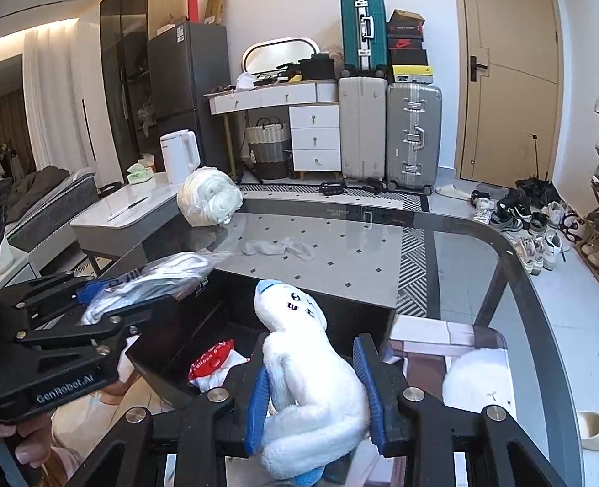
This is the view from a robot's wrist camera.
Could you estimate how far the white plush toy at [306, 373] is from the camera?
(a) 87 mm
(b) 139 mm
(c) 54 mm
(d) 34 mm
a
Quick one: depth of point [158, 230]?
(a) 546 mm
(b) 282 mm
a
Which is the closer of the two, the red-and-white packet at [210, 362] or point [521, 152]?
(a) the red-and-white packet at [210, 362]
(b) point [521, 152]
a
